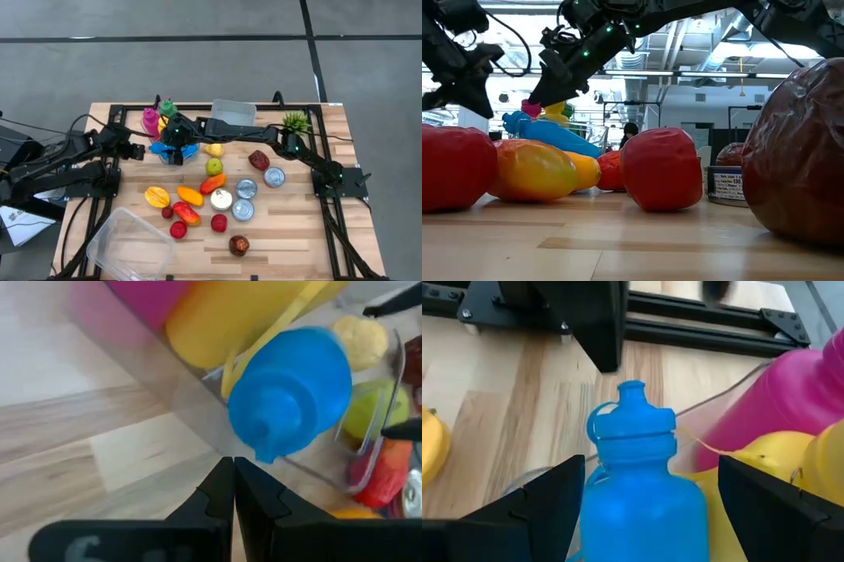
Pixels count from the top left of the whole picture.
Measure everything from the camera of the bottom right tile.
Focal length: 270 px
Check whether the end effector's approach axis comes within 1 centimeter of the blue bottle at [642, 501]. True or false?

False

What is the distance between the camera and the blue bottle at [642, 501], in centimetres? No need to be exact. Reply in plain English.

Maybe 12 centimeters.

